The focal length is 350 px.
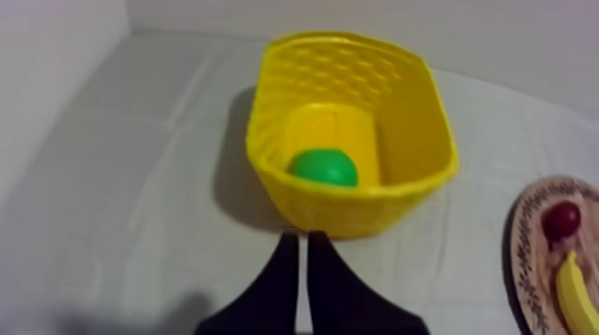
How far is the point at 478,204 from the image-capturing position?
40.4 centimetres

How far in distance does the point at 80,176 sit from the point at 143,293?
0.185 meters

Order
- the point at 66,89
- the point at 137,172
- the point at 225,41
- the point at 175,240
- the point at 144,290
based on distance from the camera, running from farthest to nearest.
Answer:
the point at 225,41 → the point at 66,89 → the point at 137,172 → the point at 175,240 → the point at 144,290

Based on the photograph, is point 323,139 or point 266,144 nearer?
point 266,144

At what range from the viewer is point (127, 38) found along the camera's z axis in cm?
55.9

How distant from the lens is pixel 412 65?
38.5cm

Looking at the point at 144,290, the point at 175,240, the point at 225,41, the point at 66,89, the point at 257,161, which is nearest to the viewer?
the point at 257,161

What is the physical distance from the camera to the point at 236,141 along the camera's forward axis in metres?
0.431

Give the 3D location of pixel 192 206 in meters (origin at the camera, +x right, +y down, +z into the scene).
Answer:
(-0.118, 0.040, 0.371)

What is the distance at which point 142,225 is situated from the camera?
35.0cm

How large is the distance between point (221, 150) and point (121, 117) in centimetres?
16.7

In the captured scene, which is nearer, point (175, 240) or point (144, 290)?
point (144, 290)

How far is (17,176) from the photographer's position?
0.363 meters

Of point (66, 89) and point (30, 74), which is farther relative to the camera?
point (66, 89)

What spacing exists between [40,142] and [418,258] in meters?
0.534

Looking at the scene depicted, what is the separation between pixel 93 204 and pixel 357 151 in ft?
1.108

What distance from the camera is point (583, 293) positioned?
0.284m

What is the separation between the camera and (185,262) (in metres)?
0.331

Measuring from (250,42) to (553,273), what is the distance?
583mm

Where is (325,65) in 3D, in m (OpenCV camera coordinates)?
(0.034, -0.134, 0.425)

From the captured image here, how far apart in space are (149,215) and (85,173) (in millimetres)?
120

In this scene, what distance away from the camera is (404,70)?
0.397m

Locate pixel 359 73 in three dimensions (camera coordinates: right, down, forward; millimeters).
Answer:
(78, -126, 432)
